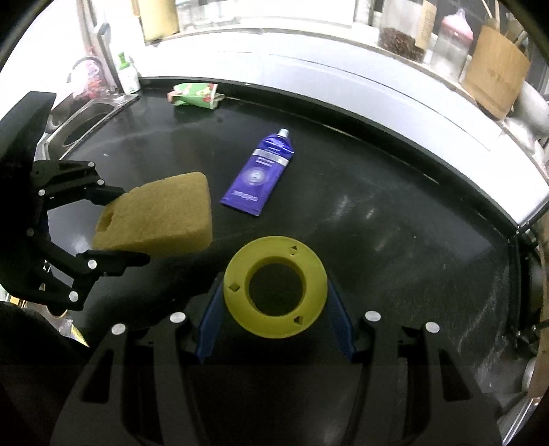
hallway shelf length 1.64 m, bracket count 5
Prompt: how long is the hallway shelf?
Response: The hallway shelf is 1.64 m long.

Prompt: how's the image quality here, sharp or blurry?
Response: Mostly sharp, with wide-angle distortion

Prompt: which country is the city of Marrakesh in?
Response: Marrakesh is in Morocco.

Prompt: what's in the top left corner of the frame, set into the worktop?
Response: It's a metal sink with a faucet.

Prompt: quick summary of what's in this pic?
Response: Black gripper arms over a dark kitchen counter, with one holding a yellowish sponge-like block, a yellow ring in front of the other, a purple tube lying on the counter, and a sink in the far corner.

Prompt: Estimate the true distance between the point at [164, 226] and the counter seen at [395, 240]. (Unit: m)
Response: Around 0.256 metres.

